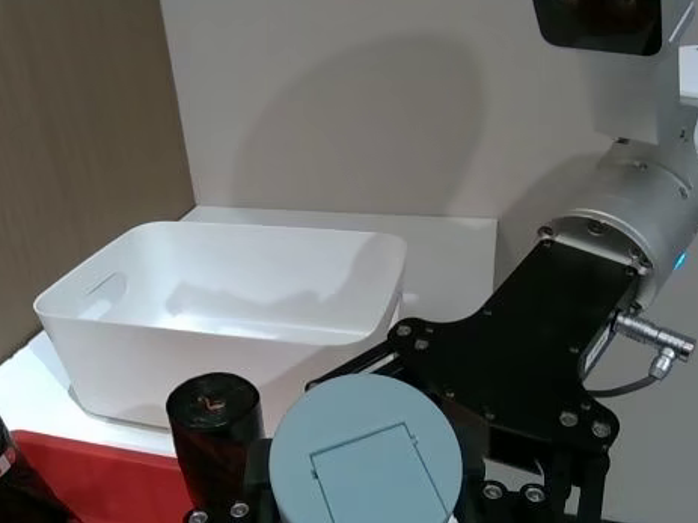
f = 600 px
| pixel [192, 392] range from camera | 29.7 cm |
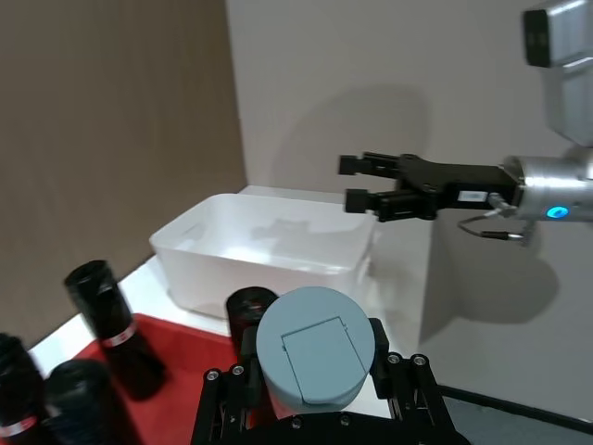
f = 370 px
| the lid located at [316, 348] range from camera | 15.5 cm |
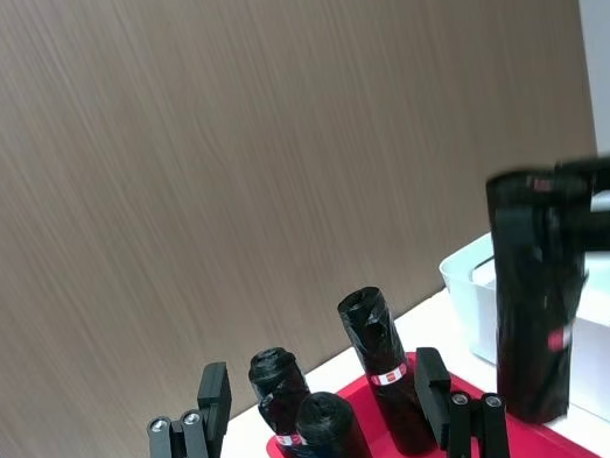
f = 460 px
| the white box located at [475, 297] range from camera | 48.2 cm |
